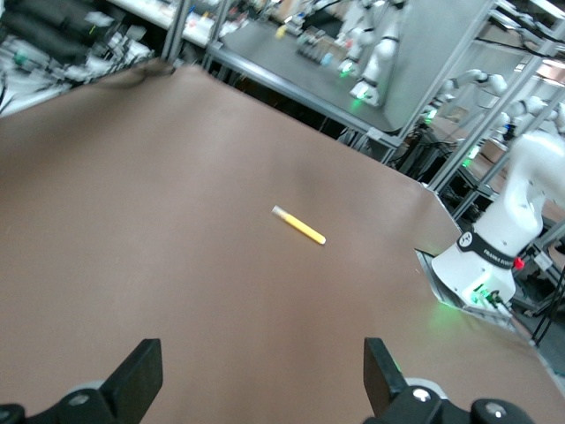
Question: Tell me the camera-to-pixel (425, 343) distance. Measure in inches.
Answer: 24.9

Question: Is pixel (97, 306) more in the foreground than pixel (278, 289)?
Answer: Yep

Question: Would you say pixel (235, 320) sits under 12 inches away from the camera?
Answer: Nope

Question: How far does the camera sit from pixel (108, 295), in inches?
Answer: 16.9

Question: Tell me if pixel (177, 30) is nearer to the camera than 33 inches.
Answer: Nope

